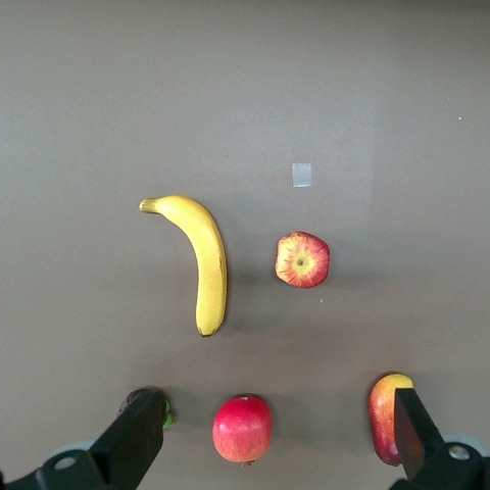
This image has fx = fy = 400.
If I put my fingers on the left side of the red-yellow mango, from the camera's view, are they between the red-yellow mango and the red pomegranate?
Yes.
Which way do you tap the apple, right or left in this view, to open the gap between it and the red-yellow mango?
Left.
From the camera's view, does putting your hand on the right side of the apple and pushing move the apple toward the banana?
Yes.
